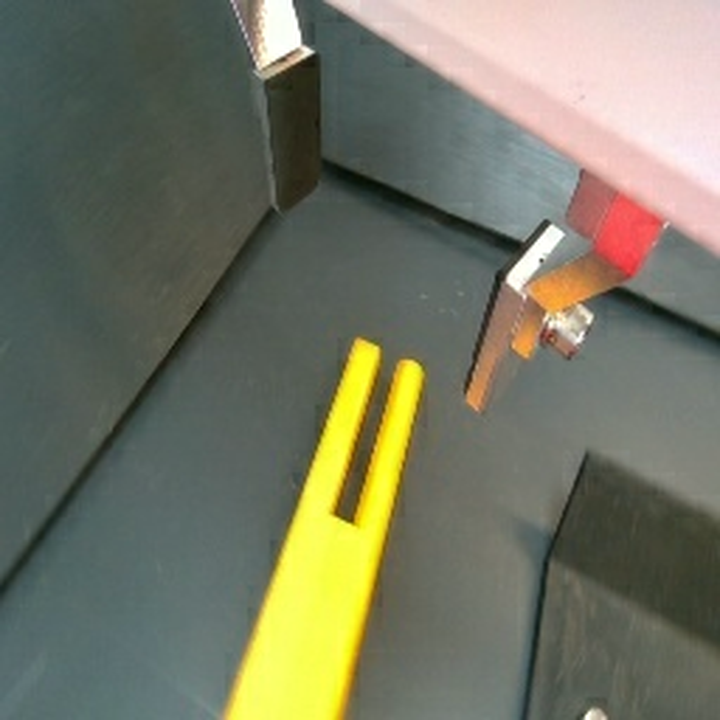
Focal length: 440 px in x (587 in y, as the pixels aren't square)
the point at [431, 88] further from lens than the point at [184, 493] yes
Checking: how far is the point at [715, 361] from my camera right now? A rough figure will do. The point at [715, 361] sits about 26 centimetres away.
So how far away from us is the point at [459, 262] in this picture? A rough figure will do. 29 centimetres, roughly.
Report the depth value at the point at [43, 648]. A rough figure will do. It's roughly 18 centimetres from the lens.
What depth would a depth sensor at the camera report for the point at [35, 532]? A rough figure will do. The point at [35, 532] sits about 19 centimetres away.
How far is the point at [552, 485] from where the picture was taken? A rough figure will do. Roughly 22 centimetres.
